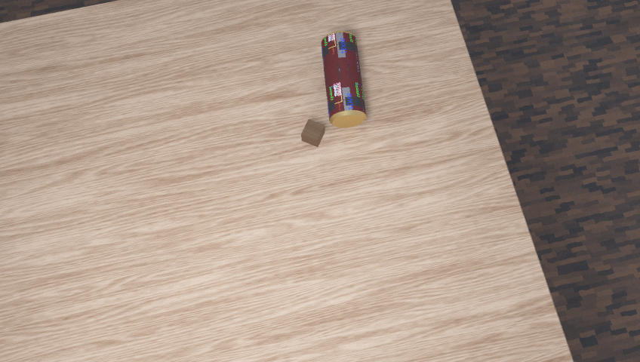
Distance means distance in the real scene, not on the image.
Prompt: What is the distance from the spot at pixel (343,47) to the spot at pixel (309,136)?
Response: 5.4 inches

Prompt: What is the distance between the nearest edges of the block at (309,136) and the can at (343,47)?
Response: 0.4 inches

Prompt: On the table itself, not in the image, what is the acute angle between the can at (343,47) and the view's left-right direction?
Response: 85°

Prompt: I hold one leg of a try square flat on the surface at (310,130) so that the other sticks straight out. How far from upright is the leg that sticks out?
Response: 0°

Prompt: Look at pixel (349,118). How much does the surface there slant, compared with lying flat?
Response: 89°

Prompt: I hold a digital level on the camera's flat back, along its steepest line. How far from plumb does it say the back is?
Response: 72°

